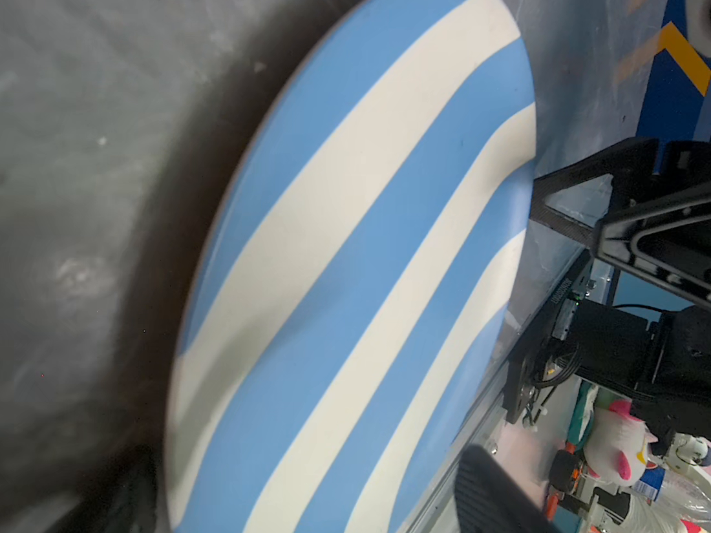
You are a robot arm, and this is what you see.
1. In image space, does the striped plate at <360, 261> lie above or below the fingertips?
Above
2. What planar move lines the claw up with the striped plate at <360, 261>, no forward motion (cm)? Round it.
Right 2 cm and up 2 cm
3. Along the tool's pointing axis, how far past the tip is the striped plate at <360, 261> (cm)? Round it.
4 cm
